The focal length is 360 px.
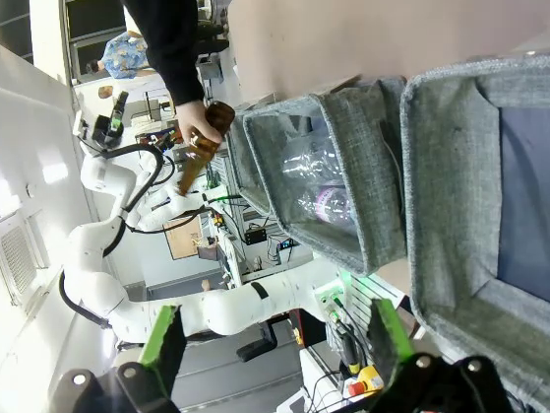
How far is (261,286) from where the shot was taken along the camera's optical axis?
95.1 cm

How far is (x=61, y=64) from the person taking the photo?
4.660 metres

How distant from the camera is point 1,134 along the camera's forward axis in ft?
8.540

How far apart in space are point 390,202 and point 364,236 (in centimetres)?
4.6

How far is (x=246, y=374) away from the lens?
4.123 m

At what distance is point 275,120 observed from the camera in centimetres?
60.8

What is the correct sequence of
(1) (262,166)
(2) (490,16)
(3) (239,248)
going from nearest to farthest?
(2) (490,16) → (1) (262,166) → (3) (239,248)

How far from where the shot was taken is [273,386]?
3.960 m

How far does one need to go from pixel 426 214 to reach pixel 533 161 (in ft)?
0.350

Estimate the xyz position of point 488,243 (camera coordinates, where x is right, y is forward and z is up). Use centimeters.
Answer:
(20.4, 29.4, -3.5)

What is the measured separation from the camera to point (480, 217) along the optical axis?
0.973ft

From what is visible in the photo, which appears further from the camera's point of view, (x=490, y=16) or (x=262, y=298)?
(x=262, y=298)

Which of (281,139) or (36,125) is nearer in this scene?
(281,139)

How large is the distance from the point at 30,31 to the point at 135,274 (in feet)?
14.473

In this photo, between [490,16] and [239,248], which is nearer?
[490,16]

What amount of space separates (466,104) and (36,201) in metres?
4.032

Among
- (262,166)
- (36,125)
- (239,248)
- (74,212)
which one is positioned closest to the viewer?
(262,166)

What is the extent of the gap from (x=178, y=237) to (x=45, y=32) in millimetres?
4399

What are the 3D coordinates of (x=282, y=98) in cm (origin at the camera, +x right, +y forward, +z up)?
(1.7, 72.0, 22.7)

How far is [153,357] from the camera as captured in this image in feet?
0.338

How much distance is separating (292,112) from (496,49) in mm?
276

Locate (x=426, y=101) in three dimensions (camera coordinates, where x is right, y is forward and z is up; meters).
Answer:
(0.122, 0.259, 0.085)

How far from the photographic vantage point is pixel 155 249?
5.319 metres
